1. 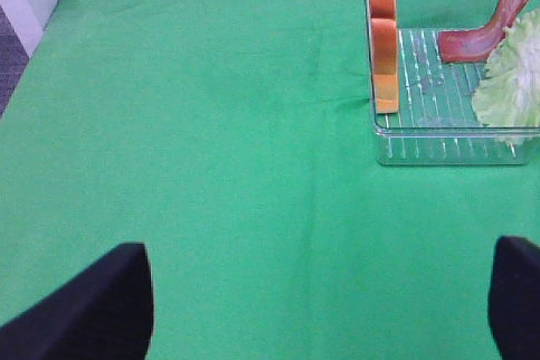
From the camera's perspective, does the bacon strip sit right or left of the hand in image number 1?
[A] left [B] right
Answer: [B] right
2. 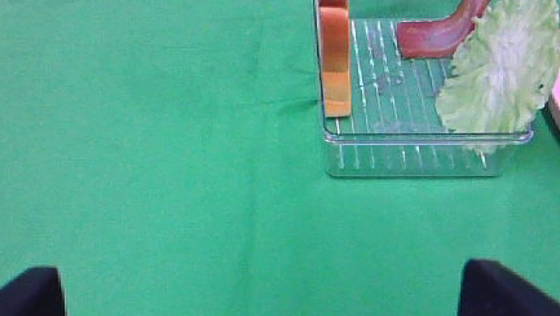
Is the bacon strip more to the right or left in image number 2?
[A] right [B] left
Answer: [A] right
